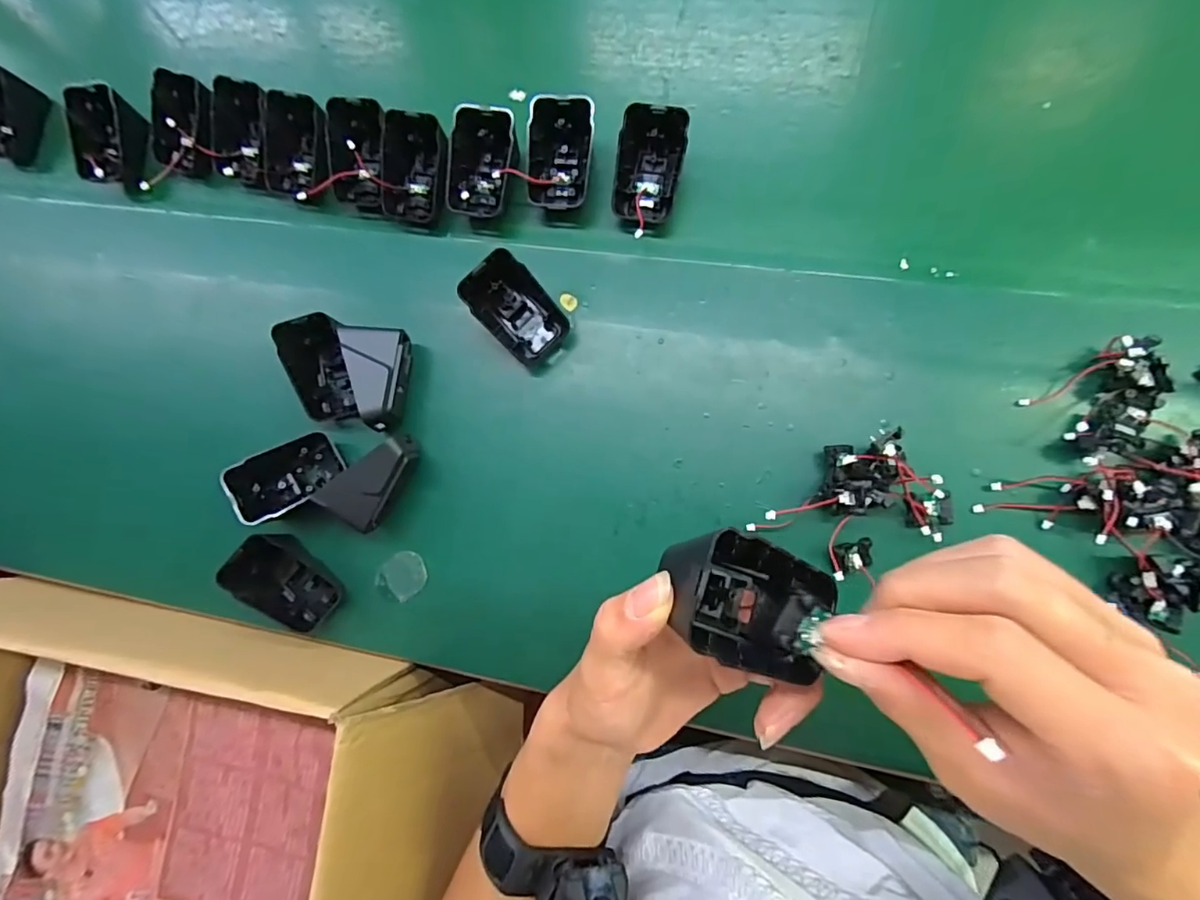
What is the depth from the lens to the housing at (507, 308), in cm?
35.8
